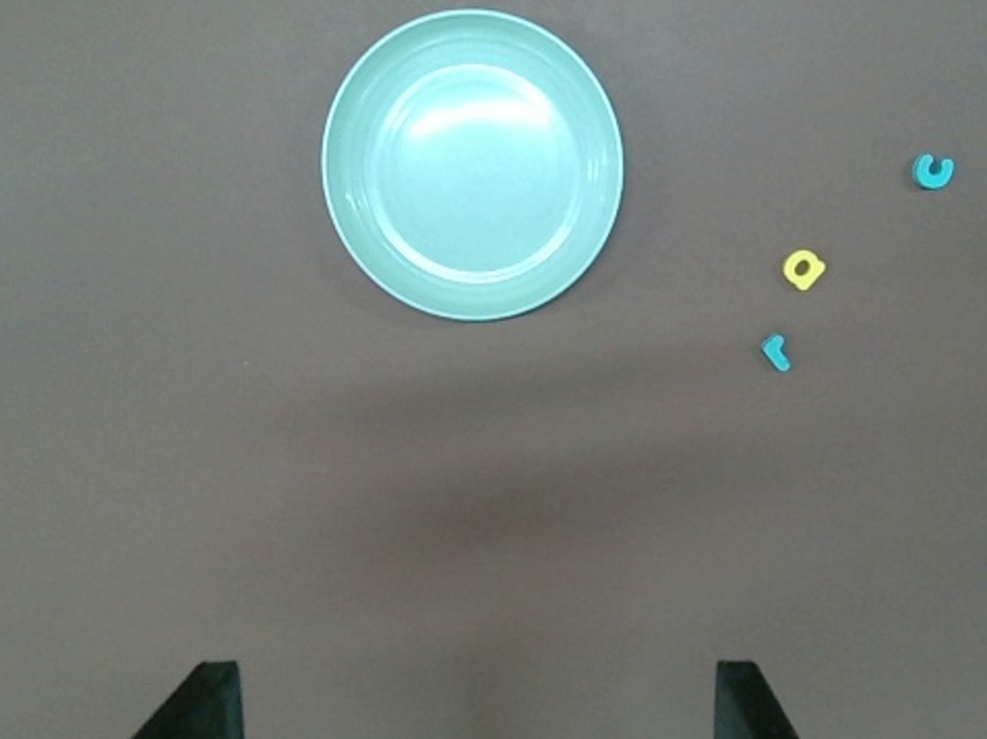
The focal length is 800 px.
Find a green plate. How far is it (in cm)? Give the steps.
Location: (472, 162)
Opposite edges: (472, 11), (472, 321)
Apparent size = 321 - 11 = 310 px
Real size ≈ 19.8 cm
Depth = focal length × real size / apparent size = 800 × 19.8 / 310 = 51.1 cm
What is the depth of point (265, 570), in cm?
61.0
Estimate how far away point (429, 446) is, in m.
0.59
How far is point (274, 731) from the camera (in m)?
0.64
